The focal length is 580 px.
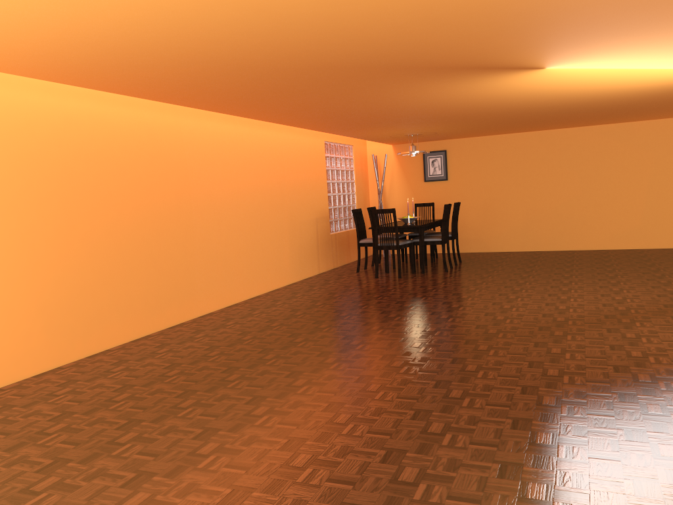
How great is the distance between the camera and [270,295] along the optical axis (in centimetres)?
604

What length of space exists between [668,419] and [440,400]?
930 mm

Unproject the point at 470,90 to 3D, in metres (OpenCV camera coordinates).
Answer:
(1.02, -1.23, 4.43)

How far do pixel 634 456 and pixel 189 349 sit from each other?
2828 mm

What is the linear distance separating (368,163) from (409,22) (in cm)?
677

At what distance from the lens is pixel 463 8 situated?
7.85ft

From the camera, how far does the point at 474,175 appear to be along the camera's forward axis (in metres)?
8.68

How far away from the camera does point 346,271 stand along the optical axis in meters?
7.58

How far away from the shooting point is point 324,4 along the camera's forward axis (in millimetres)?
2240

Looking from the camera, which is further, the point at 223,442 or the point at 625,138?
the point at 625,138

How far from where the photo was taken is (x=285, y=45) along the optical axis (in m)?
2.80

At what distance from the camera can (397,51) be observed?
121 inches

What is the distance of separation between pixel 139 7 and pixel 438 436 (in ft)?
6.56

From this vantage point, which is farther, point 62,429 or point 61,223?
point 61,223

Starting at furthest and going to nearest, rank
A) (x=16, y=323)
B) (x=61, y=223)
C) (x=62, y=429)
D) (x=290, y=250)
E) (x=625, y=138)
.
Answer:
1. (x=625, y=138)
2. (x=290, y=250)
3. (x=61, y=223)
4. (x=16, y=323)
5. (x=62, y=429)

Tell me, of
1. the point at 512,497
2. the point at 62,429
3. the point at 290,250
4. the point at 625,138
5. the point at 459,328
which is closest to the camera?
the point at 512,497

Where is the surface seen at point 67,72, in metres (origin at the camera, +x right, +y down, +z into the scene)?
(-1.41, -0.94, 3.05)

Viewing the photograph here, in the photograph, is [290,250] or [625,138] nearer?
[290,250]

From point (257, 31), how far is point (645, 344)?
9.09ft

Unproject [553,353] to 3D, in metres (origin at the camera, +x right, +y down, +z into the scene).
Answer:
(1.25, 0.58, 3.36)

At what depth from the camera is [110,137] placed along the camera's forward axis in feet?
13.8

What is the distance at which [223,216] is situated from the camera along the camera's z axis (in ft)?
18.1

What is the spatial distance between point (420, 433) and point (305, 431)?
49 cm
